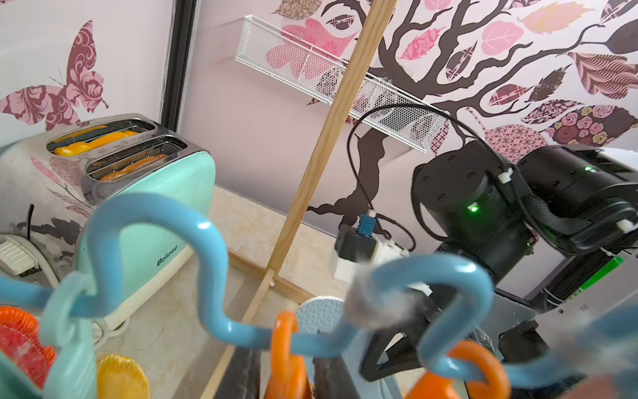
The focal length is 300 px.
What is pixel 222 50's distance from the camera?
0.638 meters

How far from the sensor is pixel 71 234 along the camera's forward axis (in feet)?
0.937

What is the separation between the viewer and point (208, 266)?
73 mm

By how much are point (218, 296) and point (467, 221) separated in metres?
0.244

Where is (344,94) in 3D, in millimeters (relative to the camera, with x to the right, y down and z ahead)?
(30, -123, 372)

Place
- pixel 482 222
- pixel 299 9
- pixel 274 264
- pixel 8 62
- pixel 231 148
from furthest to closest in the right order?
1. pixel 231 148
2. pixel 299 9
3. pixel 274 264
4. pixel 8 62
5. pixel 482 222

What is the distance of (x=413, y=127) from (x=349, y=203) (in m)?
0.233

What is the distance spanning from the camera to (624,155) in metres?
0.325

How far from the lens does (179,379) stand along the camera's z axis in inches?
14.53

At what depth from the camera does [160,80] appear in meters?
0.636

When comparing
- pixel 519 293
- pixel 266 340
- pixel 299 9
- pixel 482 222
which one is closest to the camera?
pixel 266 340

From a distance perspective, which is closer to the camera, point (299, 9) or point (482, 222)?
point (482, 222)

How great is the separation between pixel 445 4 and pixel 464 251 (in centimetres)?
48.2

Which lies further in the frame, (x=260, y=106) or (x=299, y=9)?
(x=260, y=106)

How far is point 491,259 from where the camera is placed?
0.294 meters

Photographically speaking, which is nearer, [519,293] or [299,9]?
[299,9]

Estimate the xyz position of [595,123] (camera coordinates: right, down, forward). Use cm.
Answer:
(54.0, -14.3, 65.9)

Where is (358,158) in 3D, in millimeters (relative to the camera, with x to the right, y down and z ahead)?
(90, -94, 733)

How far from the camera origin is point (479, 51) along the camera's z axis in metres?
0.609

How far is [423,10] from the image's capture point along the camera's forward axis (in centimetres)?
58.0

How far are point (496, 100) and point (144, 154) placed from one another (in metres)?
0.666

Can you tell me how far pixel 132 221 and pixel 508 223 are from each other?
0.988ft

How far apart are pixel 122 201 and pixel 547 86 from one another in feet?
2.544
